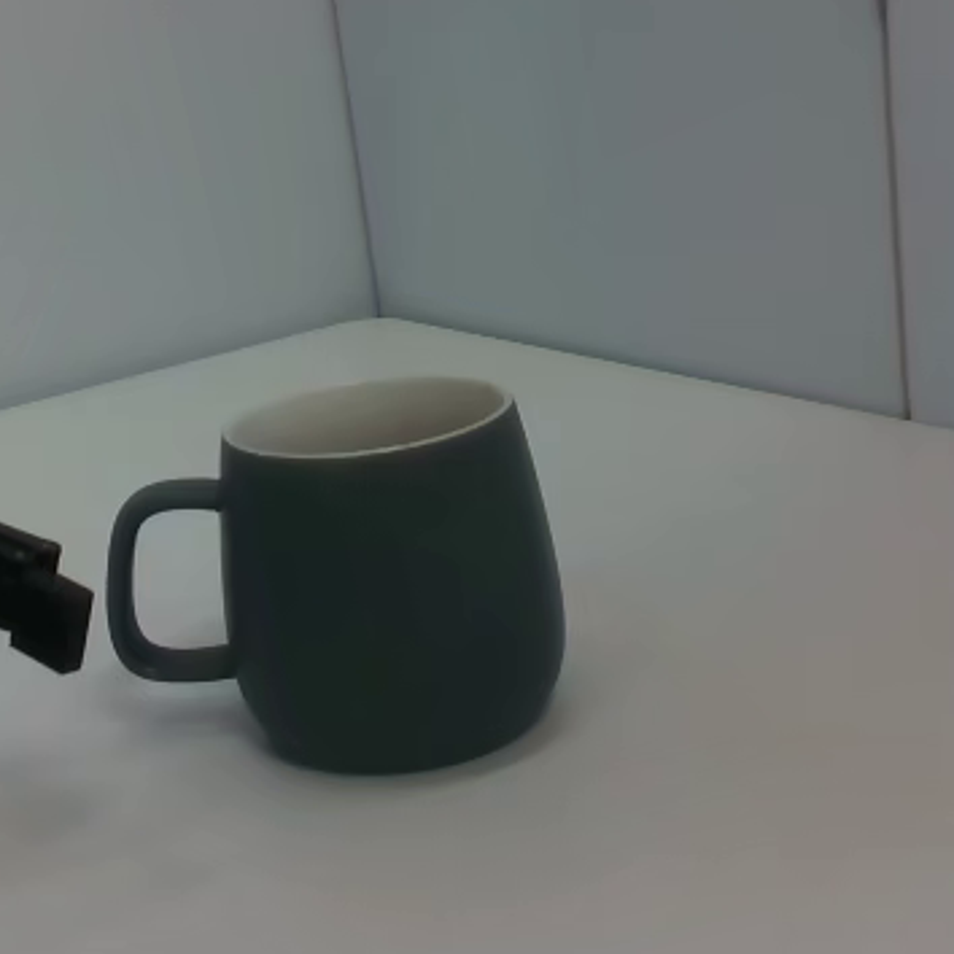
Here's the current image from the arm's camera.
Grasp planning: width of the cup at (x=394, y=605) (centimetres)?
Something like 13.5 cm.
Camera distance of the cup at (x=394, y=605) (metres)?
Approximately 0.426 m.
